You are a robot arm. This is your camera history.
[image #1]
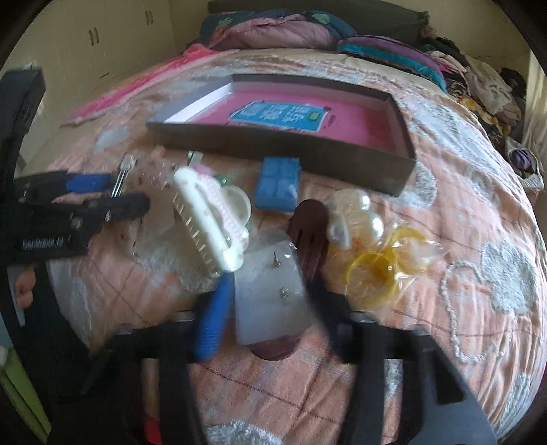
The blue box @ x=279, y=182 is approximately 3.0 cm in width.
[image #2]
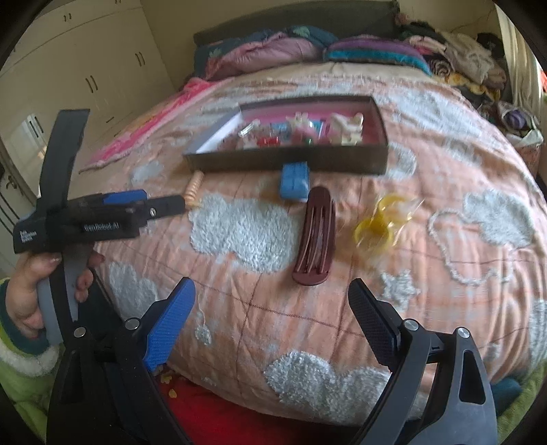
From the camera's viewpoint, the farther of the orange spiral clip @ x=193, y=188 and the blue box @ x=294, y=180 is the orange spiral clip.
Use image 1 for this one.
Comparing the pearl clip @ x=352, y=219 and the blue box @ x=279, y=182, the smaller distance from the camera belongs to the pearl clip.
